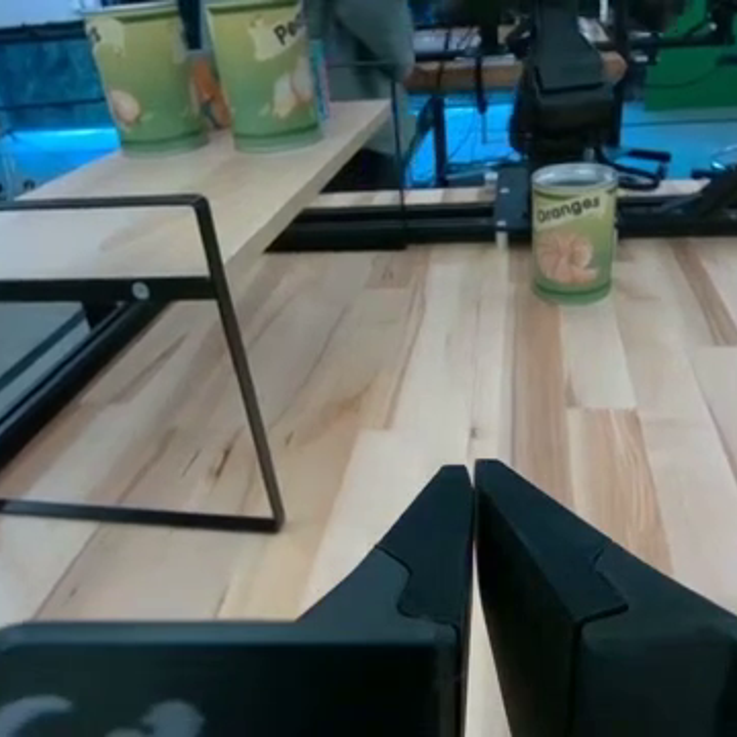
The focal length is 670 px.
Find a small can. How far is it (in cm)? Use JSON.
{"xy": [574, 187], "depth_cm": 50.0}
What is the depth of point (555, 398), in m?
0.441
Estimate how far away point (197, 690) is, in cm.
3.6
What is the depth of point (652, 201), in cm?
68.0
